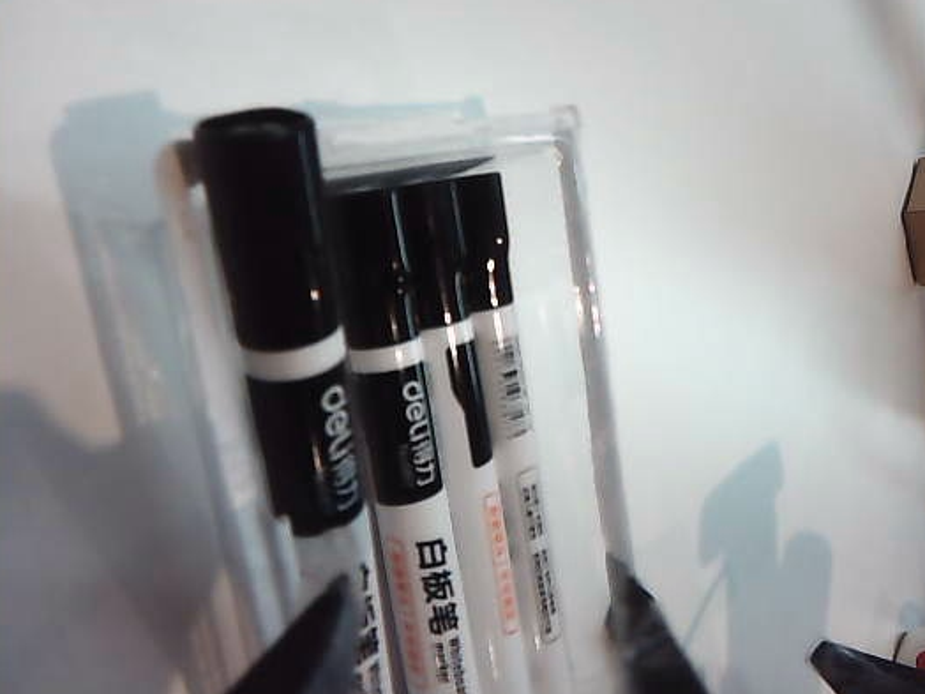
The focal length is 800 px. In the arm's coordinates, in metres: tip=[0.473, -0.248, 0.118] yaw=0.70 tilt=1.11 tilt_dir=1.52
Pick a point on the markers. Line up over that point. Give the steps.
Markers: at (419, 445)
Spot straight below the gripper: (159, 553)
Offset right in the image ≈ 0.041 m
Offset up in the image ≈ 0.019 m
Image right, in the arm's axes = (cos(yaw), sin(yaw)) = (cos(0.70), sin(0.70)) = (0.765, 0.644)
Image up, in the arm's axes = (-sin(yaw), cos(yaw)) = (-0.644, 0.765)
Move = offset right × image right + offset up × image up = 0.041 × (0.765, 0.644) + 0.019 × (-0.644, 0.765) = (0.019, 0.041) m
New position = tip + move = (0.473, -0.248) + (0.019, 0.041) = (0.492, -0.207) m
Length of the move = √(0.019² + 0.041²) = 0.045 m
Lined up before the move (within 0.02 m)? 0.045 ≥ 0.02, so no
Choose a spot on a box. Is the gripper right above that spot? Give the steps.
Box: at (579, 306)
Spot straight below the gripper: (159, 553)
Offset right in the image ≈ 0.114 m
Offset up in the image ≈ 0.061 m
Image right, in the arm's axes = (cos(yaw), sin(yaw)) = (cos(0.70), sin(0.70)) = (0.765, 0.644)
Image up, in the arm's axes = (-sin(yaw), cos(yaw)) = (-0.644, 0.765)
Move = offset right × image right + offset up × image up = 0.114 × (0.765, 0.644) + 0.061 × (-0.644, 0.765) = (0.048, 0.120) m
New position = tip + move = (0.473, -0.248) + (0.048, 0.120) = (0.521, -0.128) m
Length of the move = √(0.048² + 0.120²) = 0.129 m
Lined up (within 0.02 m)? 0.129 ≥ 0.02, so no
